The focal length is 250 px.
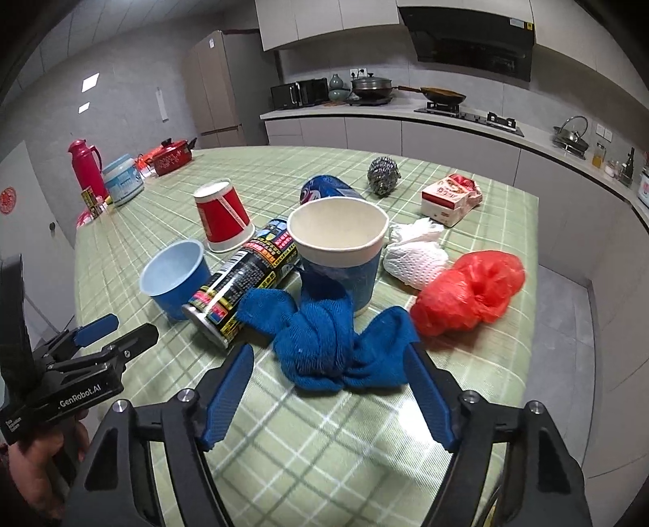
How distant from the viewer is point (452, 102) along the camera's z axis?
47.61 inches

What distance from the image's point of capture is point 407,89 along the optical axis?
1.21 m

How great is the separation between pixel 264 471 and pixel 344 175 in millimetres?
446

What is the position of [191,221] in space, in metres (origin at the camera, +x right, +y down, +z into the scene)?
(-0.243, -0.104, 0.391)

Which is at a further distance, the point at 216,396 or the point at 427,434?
the point at 427,434

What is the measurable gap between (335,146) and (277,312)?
6.120ft

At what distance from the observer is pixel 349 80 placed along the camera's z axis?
5.605ft

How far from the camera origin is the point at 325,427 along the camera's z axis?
151mm

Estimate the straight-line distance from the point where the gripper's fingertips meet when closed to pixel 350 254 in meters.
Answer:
0.06

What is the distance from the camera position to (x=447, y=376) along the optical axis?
84 mm

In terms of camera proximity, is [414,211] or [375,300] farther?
[414,211]

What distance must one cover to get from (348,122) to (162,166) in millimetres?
1316

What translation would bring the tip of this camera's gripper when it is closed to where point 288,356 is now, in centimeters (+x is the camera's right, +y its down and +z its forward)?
(-2.6, 1.4, 2.9)

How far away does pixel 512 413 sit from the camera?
0.199 ft

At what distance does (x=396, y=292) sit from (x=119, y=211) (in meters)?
0.83

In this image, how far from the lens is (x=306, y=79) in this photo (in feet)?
6.20

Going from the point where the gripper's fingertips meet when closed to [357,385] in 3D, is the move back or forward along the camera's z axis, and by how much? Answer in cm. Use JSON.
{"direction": "forward", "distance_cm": 3.0}

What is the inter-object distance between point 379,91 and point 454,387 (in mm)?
2022

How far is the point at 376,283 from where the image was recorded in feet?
0.78

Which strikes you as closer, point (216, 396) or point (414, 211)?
point (216, 396)

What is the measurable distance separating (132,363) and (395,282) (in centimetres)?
29.0

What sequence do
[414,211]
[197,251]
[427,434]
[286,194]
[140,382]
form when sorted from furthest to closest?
[286,194], [414,211], [197,251], [140,382], [427,434]

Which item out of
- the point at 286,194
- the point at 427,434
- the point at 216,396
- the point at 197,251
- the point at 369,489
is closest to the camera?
the point at 216,396

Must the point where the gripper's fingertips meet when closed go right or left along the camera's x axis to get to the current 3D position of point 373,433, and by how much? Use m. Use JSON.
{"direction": "right", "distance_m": 0.031}

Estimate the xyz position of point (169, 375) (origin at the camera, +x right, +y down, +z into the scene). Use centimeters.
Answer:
(-14.7, 8.9, 18.7)

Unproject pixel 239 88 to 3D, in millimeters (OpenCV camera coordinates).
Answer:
(-786, -1719, 1654)

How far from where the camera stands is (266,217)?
353 mm
